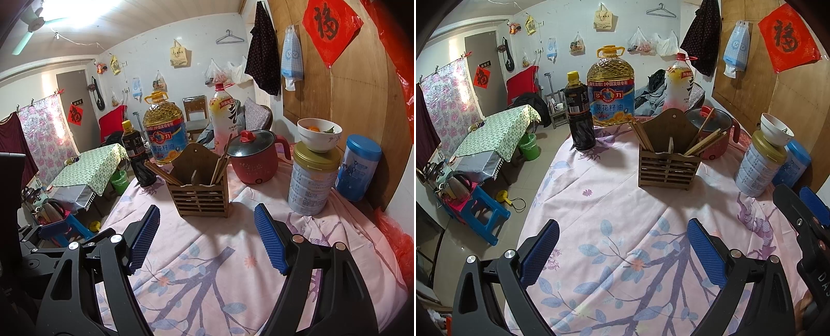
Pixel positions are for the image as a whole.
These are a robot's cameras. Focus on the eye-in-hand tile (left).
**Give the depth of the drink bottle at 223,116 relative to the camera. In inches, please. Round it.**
22 in

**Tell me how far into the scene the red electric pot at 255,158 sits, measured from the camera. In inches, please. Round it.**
17 in

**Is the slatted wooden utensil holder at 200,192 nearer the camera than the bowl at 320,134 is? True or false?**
False

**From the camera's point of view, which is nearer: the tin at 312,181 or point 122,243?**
Point 122,243

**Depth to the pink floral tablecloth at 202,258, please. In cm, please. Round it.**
32 cm

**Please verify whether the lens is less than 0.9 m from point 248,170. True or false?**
True

